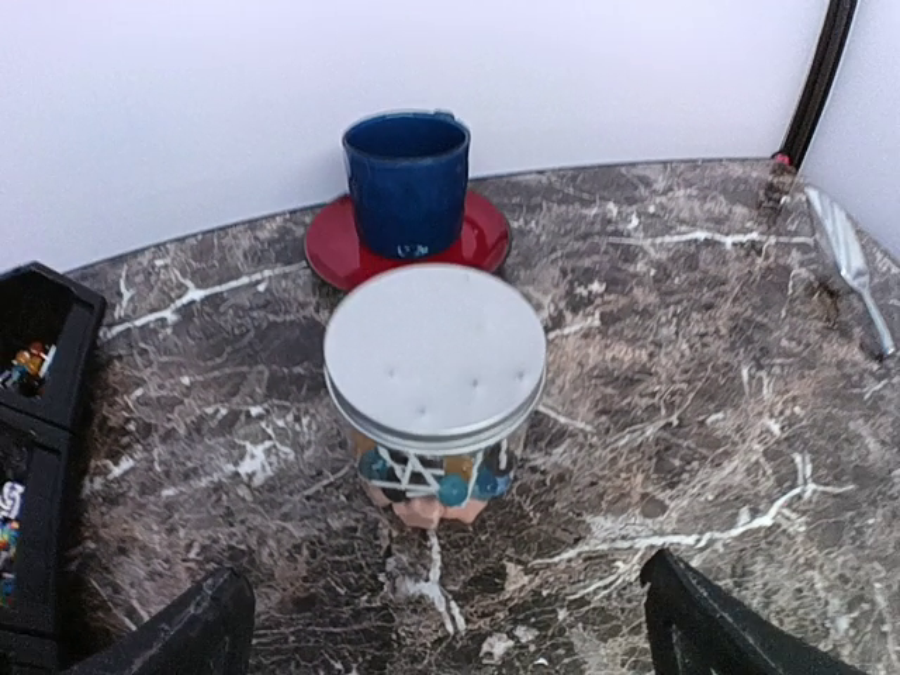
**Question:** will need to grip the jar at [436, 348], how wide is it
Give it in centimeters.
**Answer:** 7.3 centimeters

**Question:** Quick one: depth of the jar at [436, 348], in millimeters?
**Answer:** 178 millimeters

